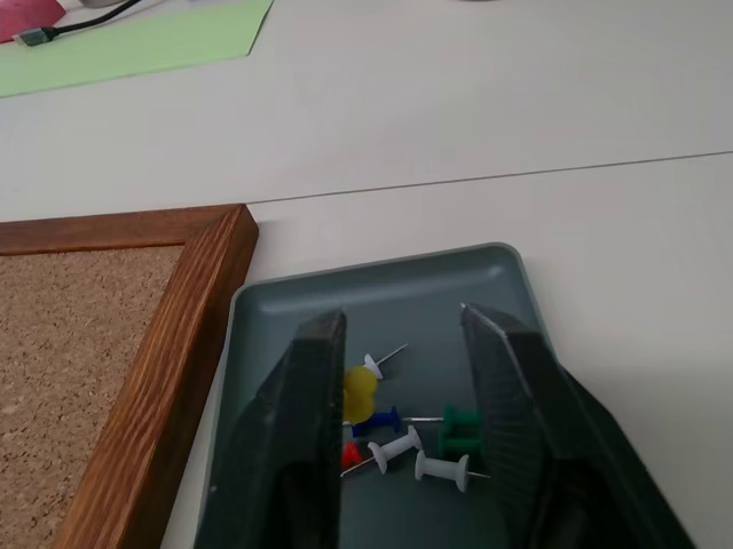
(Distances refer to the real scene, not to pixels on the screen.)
Question: Next, the distance between the point at (132, 192) and the point at (255, 281).
Answer: 4.6 inches

Question: Kindly provide the distance between the point at (69, 243) and the point at (118, 469).
Answer: 4.5 inches

Question: Estimate depth: the point at (118, 469).
Answer: 4.9 inches

Question: camera distance: the point at (404, 222) less than the point at (132, 192)?
Answer: yes

